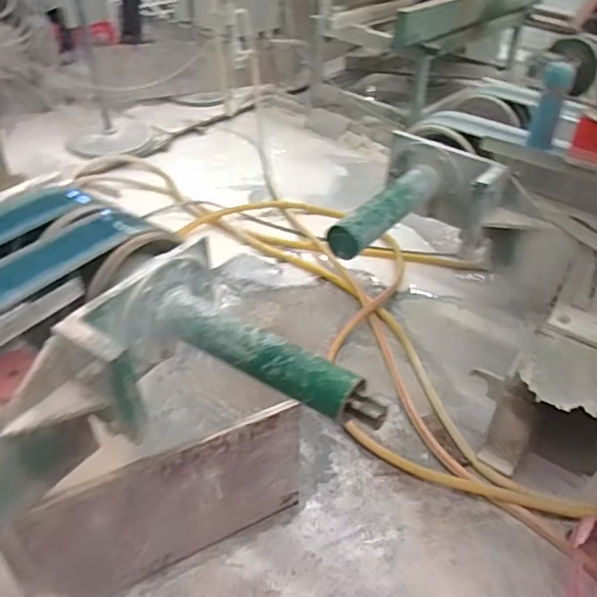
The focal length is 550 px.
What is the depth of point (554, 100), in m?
1.310
